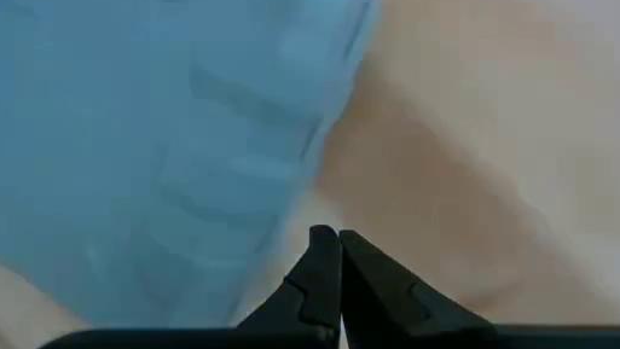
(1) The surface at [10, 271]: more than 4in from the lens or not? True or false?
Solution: True.
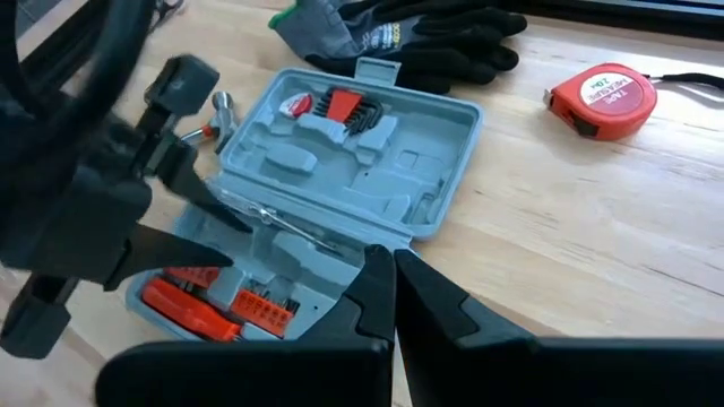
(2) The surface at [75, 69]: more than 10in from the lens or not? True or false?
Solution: True.
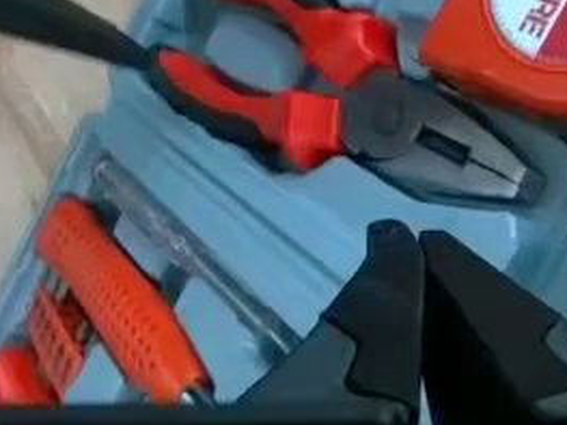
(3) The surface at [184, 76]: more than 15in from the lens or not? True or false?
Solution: False.
